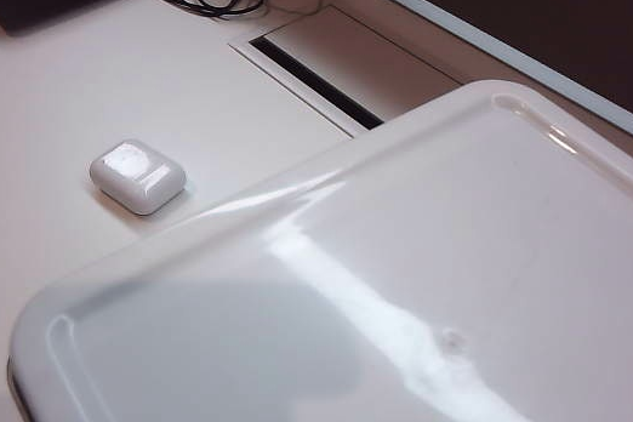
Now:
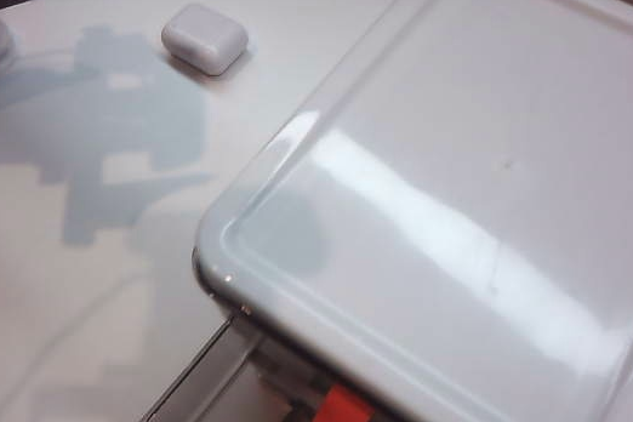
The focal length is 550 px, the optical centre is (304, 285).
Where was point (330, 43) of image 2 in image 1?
[277, 188]
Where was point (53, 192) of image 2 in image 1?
out of view
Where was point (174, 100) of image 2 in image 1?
[92, 238]
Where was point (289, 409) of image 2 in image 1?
out of view
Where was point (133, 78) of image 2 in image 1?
[52, 211]
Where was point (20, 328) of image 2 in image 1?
out of view
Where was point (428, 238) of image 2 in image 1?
out of view
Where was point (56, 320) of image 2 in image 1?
out of view
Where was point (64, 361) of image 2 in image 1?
out of view
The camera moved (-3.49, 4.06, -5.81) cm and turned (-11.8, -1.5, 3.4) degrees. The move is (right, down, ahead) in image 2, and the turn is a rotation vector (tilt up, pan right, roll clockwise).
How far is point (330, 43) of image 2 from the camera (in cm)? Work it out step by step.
In image 1: (277, 188)
Lens distortion: small
Without the rotation = (277, 188) rotated by (11.8, 1.5, -3.4) degrees = (281, 67)
Shift in x = 281 - 330 = -49 px
Pixels from centre = 281 - 304 = -23 px
Depth = (focal length · move right - pixels from centre · move ahead) / shift = (550 · (-3.49) - (-23) · (-5.81)) / (-49) = (-1919.5 - 133.63) / (-49) = -2053.13 / (-49) = 41.9 cm
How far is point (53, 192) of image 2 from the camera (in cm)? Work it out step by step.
In image 1: out of view, so can't triangulate
Depth by eye ≈ 37.2 cm
